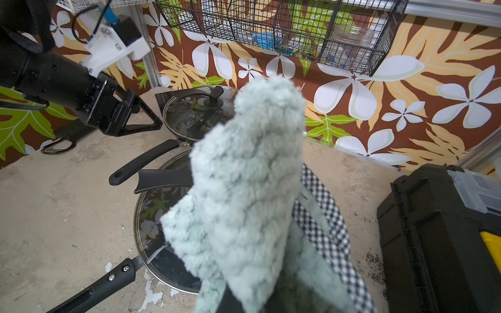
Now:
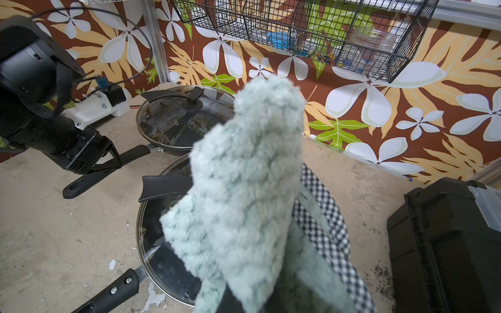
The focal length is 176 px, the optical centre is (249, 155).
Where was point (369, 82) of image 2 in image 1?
[353, 77]
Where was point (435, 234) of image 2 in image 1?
[419, 217]
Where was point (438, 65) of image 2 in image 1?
[417, 58]
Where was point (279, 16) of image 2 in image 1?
[264, 17]
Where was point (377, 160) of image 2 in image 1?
[367, 153]
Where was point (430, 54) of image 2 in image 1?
[409, 48]
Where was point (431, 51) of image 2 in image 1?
[409, 45]
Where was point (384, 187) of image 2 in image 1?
[373, 177]
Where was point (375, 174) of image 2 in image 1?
[365, 166]
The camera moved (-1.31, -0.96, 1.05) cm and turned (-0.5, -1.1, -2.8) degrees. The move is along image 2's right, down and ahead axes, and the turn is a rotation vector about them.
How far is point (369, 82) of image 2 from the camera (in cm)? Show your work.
Match in image 1: (353, 77)
Lens distortion: small
Corrected for the turn = (353, 77) rotated by (0.5, 1.1, 2.8) degrees = (362, 80)
Shift in x = 362 - 369 = -7 px, too small to triangulate
Estimated depth ≈ 49.8 cm
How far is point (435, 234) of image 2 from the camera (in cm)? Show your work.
Match in image 1: (419, 217)
Lens distortion: small, but non-square pixels can throw off triangulation
Estimated depth ≈ 29.9 cm
